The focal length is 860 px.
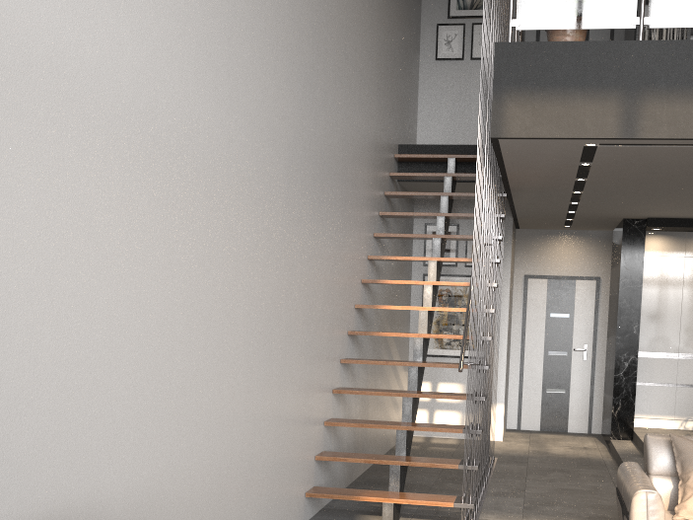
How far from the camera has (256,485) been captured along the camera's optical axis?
16.0 ft

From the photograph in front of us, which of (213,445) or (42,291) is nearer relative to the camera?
(42,291)

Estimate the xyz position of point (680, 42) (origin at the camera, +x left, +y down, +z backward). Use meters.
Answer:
(-2.09, -1.34, -5.53)

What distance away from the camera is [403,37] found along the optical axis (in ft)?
31.1

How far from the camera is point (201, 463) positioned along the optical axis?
4.07m

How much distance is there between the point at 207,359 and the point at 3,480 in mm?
1622

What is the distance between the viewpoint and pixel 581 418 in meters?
11.0

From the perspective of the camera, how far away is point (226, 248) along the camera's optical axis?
4.41m

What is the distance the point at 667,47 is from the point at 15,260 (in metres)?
4.35

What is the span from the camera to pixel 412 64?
1010cm

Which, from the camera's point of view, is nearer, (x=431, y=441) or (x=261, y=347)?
(x=261, y=347)

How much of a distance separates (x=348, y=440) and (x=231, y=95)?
3.61 m

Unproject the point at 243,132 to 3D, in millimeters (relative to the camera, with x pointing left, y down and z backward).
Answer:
(524, -642, -4669)

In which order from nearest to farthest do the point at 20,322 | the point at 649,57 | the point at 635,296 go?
the point at 20,322, the point at 649,57, the point at 635,296

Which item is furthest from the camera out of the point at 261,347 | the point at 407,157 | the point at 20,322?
the point at 407,157

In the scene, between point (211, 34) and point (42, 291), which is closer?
point (42, 291)

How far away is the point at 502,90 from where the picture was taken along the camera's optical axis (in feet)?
18.9

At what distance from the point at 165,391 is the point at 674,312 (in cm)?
771

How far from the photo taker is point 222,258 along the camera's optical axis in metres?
4.36

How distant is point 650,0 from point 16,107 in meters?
4.30

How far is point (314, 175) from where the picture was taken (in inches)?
238

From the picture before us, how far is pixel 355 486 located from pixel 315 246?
230cm

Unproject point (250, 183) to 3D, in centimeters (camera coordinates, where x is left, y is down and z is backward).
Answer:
(50, -40, -477)
